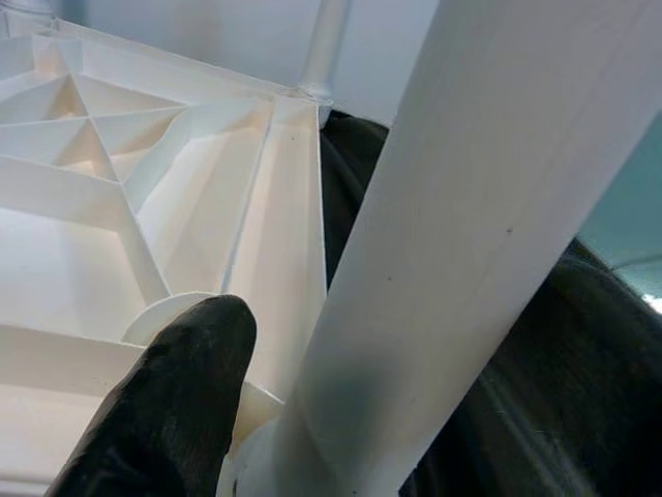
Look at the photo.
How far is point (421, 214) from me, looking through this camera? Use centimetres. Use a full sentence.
Point (421, 214) has a depth from the camera of 6.6 cm.
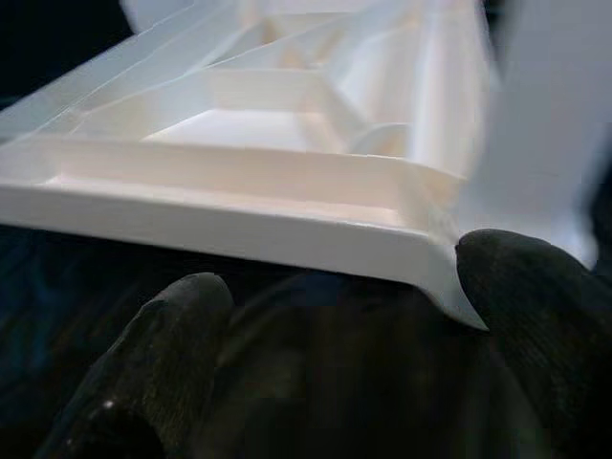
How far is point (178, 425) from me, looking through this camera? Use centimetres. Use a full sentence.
Point (178, 425) has a depth from the camera of 6.6 cm.
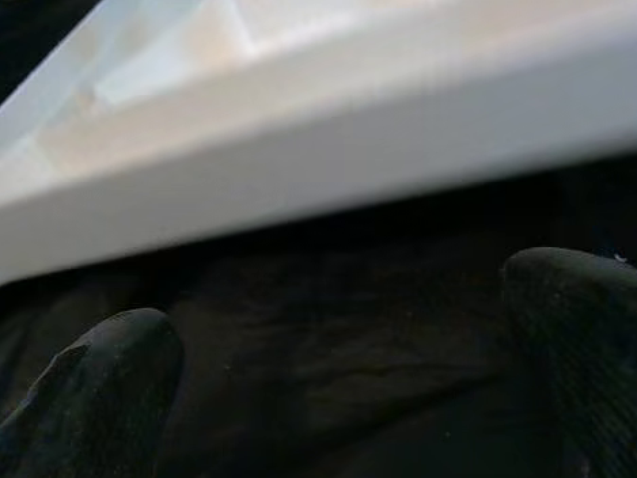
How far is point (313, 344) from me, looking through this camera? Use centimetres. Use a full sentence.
Point (313, 344) has a depth from the camera of 14.7 cm.
